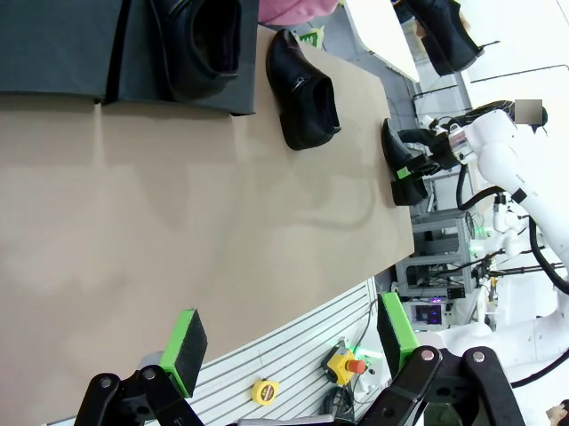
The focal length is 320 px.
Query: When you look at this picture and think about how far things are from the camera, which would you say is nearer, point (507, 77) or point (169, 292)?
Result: point (169, 292)
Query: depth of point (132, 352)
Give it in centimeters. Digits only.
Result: 35.5
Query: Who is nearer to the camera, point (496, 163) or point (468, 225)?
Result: point (496, 163)
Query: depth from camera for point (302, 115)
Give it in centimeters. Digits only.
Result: 56.3
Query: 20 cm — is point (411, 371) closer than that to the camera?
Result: Yes.
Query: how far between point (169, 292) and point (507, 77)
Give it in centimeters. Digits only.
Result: 452.4
